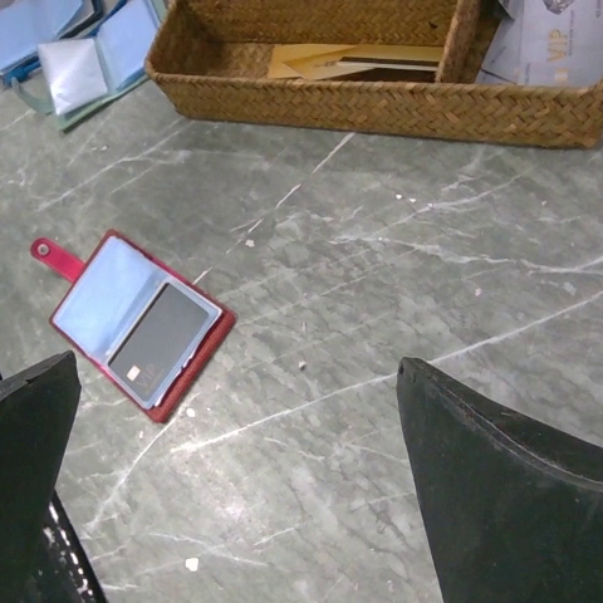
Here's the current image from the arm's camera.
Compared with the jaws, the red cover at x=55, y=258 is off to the left.
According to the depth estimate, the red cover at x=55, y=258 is 52.3 cm from the camera.
